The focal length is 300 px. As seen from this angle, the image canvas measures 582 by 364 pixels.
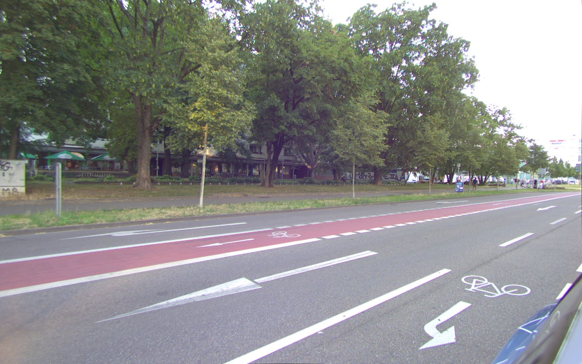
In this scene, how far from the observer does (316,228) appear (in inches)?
350

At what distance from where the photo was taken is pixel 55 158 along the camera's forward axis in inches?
1482

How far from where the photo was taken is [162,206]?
12.9m

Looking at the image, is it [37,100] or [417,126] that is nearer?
[37,100]

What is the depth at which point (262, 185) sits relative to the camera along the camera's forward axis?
76.9ft

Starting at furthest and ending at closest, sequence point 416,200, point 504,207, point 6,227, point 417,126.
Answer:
point 417,126, point 416,200, point 504,207, point 6,227

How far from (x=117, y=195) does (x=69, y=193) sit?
2.04m

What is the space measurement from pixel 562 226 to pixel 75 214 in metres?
16.4

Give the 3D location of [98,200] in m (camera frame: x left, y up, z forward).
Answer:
(8.61, -0.95, 13.74)

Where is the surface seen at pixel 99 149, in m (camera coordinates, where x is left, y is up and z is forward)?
(27.92, 4.19, 44.70)

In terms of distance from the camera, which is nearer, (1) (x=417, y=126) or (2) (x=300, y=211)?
(2) (x=300, y=211)

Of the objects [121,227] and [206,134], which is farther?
[206,134]

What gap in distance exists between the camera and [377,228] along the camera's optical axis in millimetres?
8884

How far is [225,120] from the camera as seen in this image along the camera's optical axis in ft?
37.7

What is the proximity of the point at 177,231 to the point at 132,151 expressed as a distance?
60.4 ft

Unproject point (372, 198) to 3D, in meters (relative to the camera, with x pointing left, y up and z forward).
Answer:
(-5.79, -1.30, 20.35)

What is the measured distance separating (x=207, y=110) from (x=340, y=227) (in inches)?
242

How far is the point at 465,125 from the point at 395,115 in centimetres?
1778

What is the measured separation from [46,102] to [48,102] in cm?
28

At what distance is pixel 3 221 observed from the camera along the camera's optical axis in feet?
26.9

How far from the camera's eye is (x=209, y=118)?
1106 cm

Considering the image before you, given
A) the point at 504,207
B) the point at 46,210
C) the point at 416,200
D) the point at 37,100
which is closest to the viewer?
the point at 46,210

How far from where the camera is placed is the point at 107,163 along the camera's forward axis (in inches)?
1543
